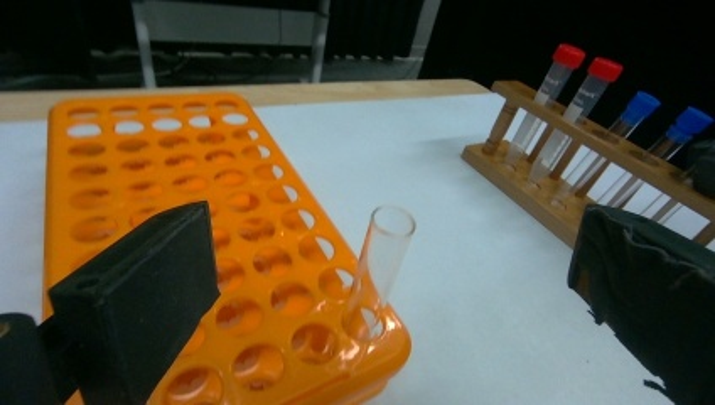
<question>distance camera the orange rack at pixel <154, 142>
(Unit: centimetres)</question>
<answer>22.2</answer>
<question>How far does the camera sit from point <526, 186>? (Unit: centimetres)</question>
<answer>34.3</answer>
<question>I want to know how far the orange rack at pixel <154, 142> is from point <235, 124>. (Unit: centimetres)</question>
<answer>5.5</answer>
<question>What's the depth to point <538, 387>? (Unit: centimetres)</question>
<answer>20.1</answer>
